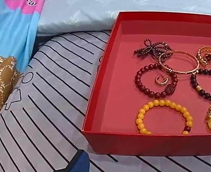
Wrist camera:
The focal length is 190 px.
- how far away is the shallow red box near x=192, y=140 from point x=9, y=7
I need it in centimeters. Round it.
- about 47 centimeters
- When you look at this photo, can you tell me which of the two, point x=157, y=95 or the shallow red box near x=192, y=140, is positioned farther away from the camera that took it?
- point x=157, y=95
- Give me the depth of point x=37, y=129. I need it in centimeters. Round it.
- about 23 centimeters
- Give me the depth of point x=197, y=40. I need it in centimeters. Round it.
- about 31 centimeters
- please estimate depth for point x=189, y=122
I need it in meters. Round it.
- about 0.19 meters
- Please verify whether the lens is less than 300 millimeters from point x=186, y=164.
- yes
